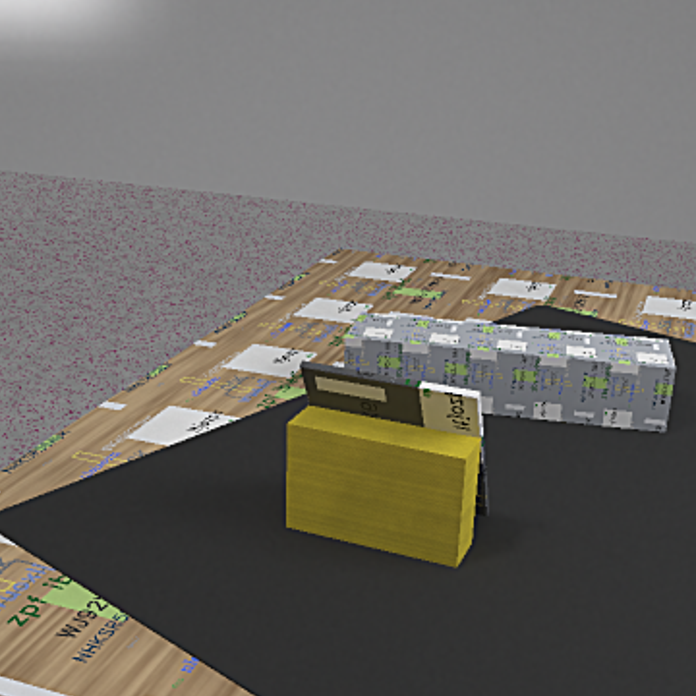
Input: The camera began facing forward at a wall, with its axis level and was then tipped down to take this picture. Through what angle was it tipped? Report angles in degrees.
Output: 20
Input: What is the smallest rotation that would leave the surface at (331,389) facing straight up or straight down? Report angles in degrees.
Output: 62
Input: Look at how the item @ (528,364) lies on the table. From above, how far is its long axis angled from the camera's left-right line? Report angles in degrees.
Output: 11
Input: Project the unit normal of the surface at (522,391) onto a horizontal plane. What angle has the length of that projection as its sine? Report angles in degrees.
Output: 90
